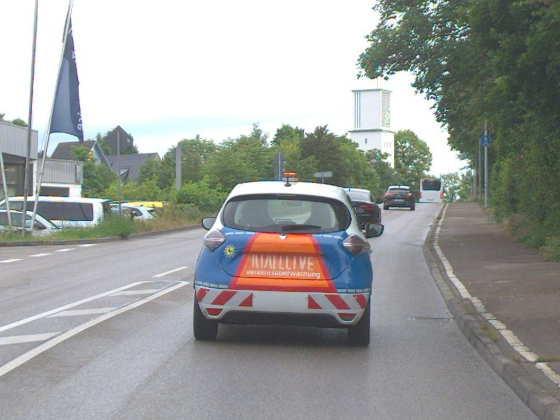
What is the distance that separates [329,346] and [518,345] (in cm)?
174

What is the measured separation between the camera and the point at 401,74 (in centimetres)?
5087

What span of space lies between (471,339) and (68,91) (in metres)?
32.8

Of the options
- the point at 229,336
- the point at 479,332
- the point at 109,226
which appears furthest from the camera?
the point at 109,226

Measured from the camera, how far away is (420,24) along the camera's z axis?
47895mm

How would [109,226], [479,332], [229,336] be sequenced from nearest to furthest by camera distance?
1. [229,336]
2. [479,332]
3. [109,226]

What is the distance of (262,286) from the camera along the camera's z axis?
1771cm

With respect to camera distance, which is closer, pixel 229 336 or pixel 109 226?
pixel 229 336

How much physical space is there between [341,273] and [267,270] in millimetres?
679

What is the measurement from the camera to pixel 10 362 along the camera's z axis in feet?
52.8

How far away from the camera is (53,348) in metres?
17.2

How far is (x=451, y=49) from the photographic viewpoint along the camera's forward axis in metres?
49.8

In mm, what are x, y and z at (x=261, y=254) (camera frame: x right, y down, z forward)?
(-164, 397, 17772)

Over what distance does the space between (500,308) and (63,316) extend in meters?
5.29

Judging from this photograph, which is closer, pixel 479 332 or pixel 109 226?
pixel 479 332

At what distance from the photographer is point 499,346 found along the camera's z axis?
18.3 meters

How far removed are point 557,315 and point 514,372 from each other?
5.42 meters

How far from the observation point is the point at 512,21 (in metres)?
39.3

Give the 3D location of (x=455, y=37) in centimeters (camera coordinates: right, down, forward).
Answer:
(500, -489, 5590)

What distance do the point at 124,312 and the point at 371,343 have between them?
203 inches

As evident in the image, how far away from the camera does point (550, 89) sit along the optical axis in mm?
38653

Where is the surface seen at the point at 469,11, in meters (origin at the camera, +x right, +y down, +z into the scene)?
(4.68, -4.87, 48.35)
